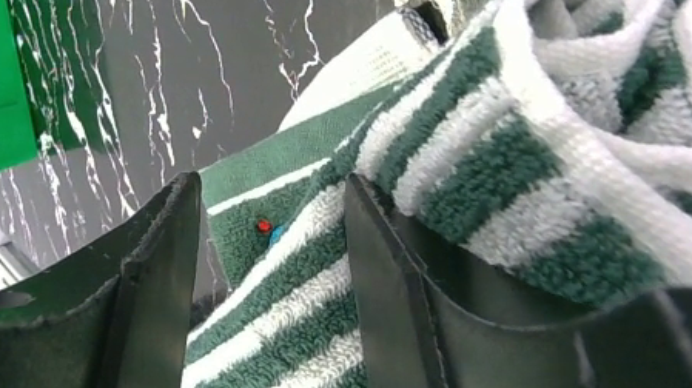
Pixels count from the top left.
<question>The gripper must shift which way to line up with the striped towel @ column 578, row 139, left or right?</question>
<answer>right</answer>
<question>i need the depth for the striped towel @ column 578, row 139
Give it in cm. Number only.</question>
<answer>9.1</answer>
